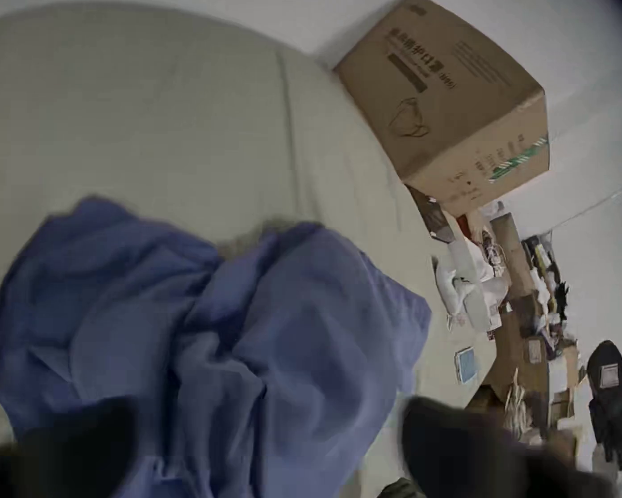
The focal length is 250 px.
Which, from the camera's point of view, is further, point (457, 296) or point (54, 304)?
point (457, 296)

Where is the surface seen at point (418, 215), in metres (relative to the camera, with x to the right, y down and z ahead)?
(0.278, -0.092, 0.627)

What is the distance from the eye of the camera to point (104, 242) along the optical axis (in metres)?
0.142

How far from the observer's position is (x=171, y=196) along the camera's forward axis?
0.211m

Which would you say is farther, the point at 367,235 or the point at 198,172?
the point at 367,235

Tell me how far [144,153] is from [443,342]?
1.922 feet

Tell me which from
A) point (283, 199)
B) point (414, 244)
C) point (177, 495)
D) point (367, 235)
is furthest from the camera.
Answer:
point (414, 244)

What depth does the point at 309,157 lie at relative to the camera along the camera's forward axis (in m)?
0.389

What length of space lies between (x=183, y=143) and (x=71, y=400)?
266mm

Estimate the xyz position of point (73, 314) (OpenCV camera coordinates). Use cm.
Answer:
(-13.9, 3.4, 10.0)

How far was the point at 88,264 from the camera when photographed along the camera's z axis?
0.119 meters

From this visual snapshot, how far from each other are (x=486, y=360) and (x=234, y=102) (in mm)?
926

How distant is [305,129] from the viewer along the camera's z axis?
0.428m

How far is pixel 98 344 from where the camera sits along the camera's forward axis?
101mm

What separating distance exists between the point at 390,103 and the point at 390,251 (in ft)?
1.744

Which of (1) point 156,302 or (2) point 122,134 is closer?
(1) point 156,302

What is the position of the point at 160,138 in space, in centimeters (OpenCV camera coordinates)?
(-15.7, -12.7, 23.0)

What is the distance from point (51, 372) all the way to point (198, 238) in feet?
0.503

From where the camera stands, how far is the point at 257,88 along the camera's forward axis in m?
0.405

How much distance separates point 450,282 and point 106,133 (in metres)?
0.666

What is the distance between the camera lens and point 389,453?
0.255 m

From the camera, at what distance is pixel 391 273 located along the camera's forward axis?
0.405 m

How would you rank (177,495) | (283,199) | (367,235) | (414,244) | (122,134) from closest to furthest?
1. (177,495)
2. (122,134)
3. (283,199)
4. (367,235)
5. (414,244)
